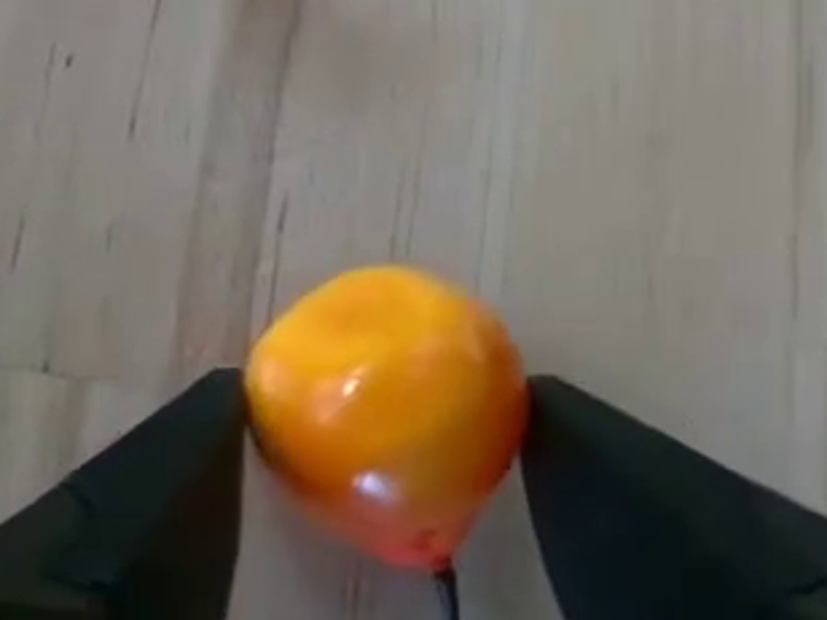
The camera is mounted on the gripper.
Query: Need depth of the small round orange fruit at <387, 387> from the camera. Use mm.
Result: ~91 mm
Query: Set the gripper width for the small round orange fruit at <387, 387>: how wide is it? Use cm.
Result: ~3.0 cm
